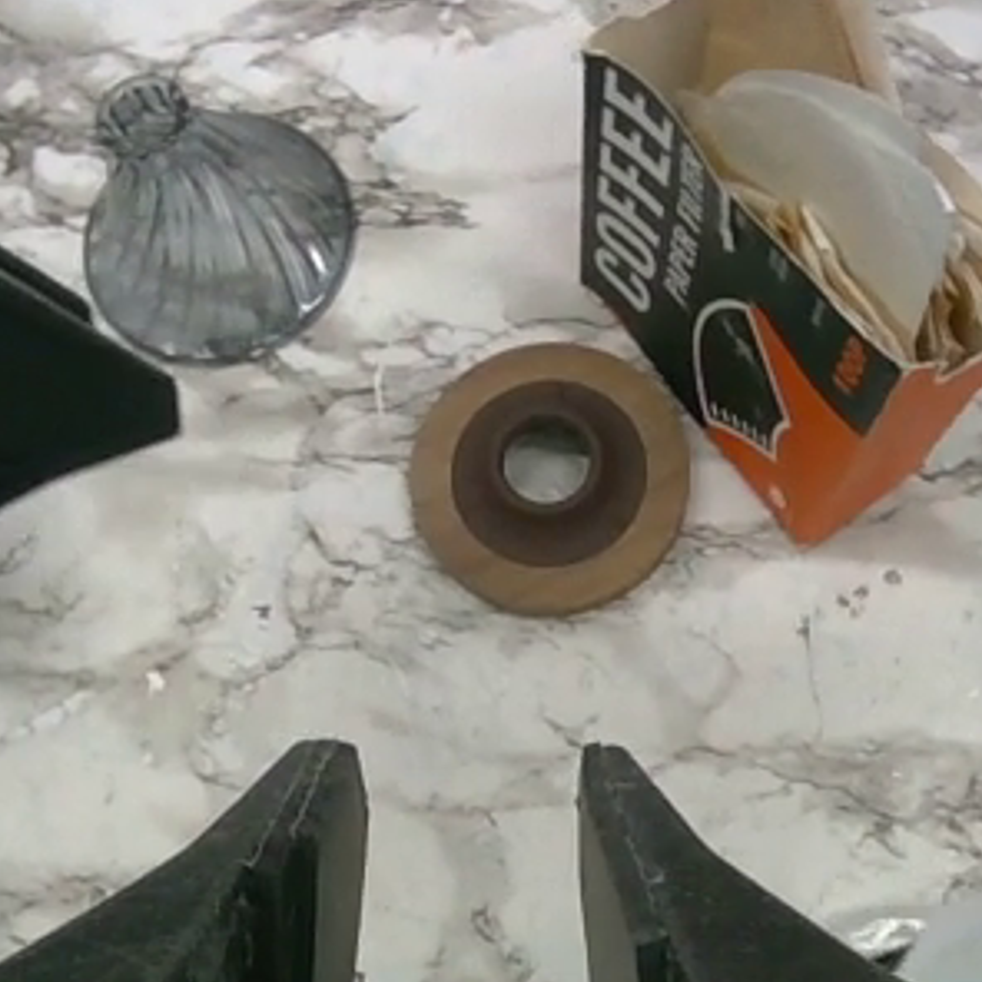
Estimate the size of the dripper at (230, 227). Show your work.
Physical size ~ 10.9 cm
Edges: (89, 212), (353, 240)
Apparent size = sqrt((353 - 89)**2 + (240 - 212)**2) = 265 px
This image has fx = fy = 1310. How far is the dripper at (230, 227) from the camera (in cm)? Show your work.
Distance from the camera = focal length * physical size / apparent size = 1310 * 10.9 / 265 = 53.9 cm
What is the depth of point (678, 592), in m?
0.464
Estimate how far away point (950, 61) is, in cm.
50.1
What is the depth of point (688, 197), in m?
0.382
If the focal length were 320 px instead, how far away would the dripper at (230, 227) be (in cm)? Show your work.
Distance from the camera = focal length * physical size / apparent size = 320 * 10.9 / 265 = 13.2 cm
